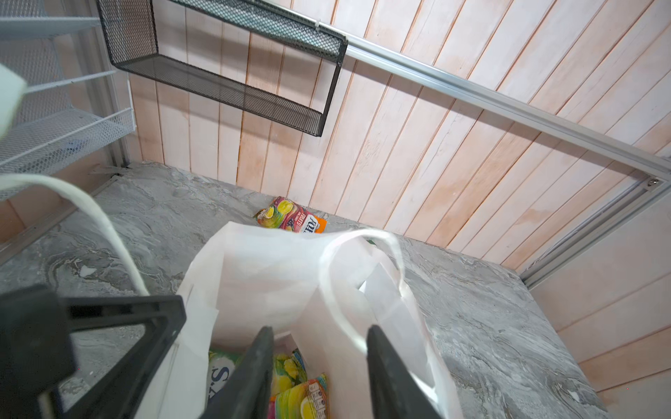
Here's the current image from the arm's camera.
Say the depth of the point at (592, 190).

56.9 cm

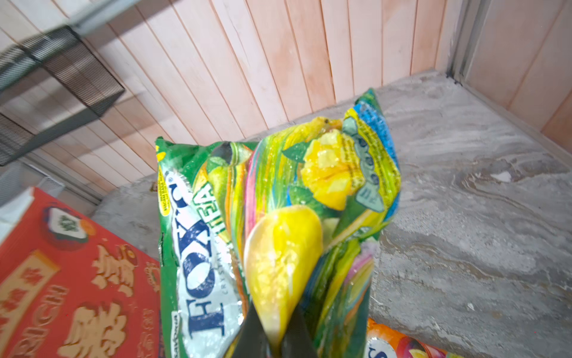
Say the depth of the point at (458, 321).

23.3 cm

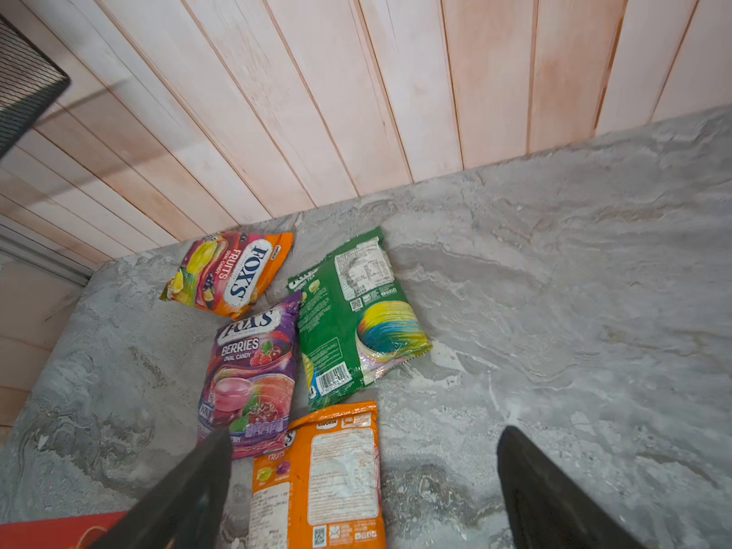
Say the depth of the point at (526, 396).

25.4 cm

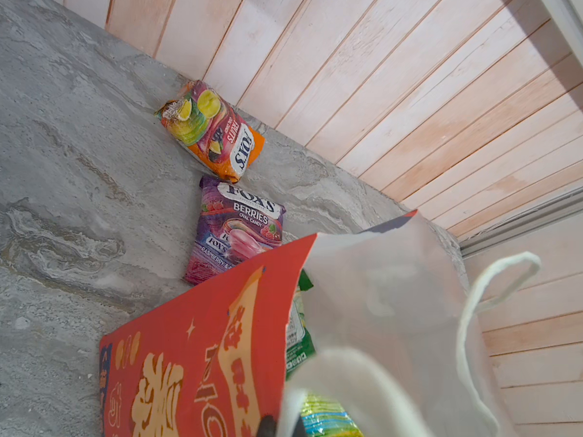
Say the depth of the point at (147, 217).

38.0 cm

